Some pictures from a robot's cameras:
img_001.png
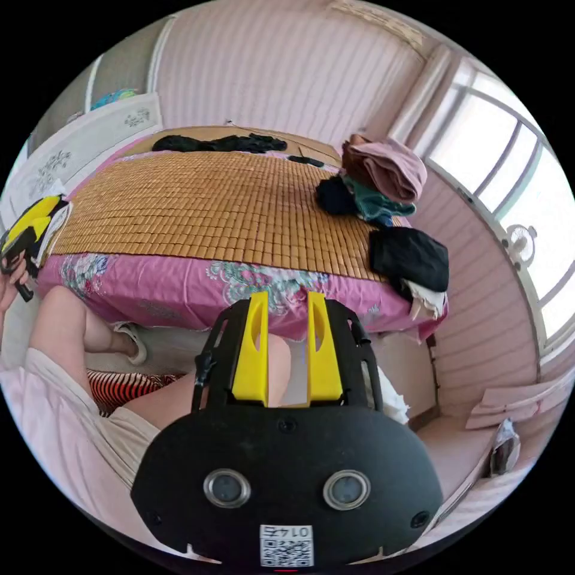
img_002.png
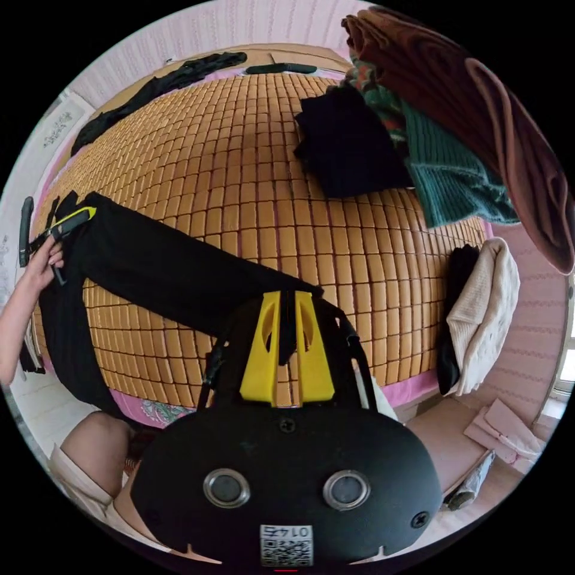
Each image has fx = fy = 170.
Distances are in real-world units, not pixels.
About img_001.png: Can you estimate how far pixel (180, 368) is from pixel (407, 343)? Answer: roughly 64.5 in
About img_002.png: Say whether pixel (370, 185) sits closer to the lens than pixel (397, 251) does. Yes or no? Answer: yes
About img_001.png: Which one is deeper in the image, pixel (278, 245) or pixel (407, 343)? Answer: pixel (407, 343)
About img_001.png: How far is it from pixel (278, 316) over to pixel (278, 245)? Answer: roughly 7.7 in
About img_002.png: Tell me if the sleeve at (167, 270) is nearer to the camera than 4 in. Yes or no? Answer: no
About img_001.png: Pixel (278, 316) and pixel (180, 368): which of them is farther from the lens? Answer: pixel (180, 368)
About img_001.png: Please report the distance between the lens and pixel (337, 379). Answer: roughly 2.5 in
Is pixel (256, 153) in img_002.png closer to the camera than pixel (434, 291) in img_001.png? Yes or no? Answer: yes
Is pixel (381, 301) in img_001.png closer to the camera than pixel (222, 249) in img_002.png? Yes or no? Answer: no
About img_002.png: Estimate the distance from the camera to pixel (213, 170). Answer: roughly 8.2 in
